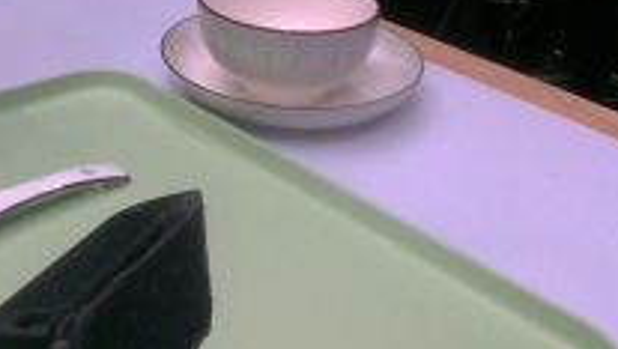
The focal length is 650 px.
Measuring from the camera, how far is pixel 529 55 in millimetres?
2067

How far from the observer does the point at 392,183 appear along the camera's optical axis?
38.1 cm

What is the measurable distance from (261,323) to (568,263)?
0.164m

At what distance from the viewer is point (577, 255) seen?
33.4cm

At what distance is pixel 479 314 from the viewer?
288mm

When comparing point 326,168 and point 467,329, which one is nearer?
point 467,329

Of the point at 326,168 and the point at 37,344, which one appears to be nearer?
the point at 37,344

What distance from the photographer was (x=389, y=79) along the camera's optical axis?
0.456 metres

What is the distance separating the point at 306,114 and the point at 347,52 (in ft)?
0.151

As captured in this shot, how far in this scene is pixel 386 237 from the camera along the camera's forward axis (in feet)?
1.085

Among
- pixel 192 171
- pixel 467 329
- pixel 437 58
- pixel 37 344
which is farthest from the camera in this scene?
pixel 437 58

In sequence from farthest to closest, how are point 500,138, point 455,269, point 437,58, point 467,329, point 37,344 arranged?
1. point 437,58
2. point 500,138
3. point 455,269
4. point 467,329
5. point 37,344

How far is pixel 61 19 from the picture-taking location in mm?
548

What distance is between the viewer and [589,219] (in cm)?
36.2

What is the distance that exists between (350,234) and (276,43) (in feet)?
0.405

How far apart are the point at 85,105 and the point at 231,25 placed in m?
0.111

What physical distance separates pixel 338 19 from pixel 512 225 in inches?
7.64

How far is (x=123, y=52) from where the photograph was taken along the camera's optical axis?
505mm

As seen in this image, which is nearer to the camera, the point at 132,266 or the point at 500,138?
the point at 132,266

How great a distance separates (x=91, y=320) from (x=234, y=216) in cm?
27.7

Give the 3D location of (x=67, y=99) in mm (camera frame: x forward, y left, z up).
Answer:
(433, 148, 46)

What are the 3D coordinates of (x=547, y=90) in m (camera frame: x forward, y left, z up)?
(0.567, -0.217, 0.076)

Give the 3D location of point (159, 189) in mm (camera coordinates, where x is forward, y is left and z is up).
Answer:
(358, 77, -8)
